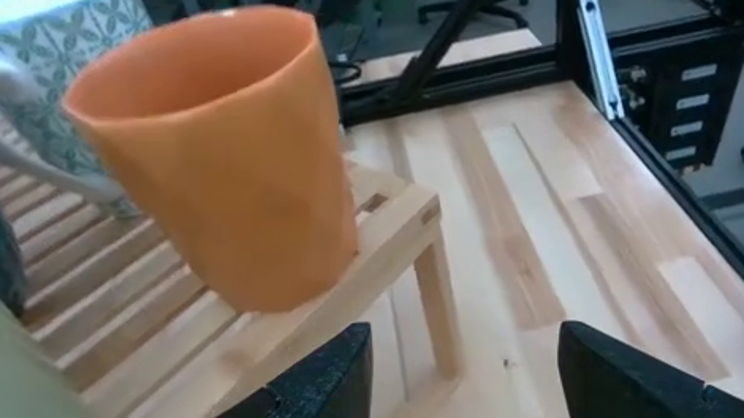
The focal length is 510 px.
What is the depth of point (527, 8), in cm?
322.8
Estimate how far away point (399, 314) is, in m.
0.432
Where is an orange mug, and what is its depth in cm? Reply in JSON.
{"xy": [201, 108], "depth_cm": 14.8}
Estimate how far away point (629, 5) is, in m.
3.212
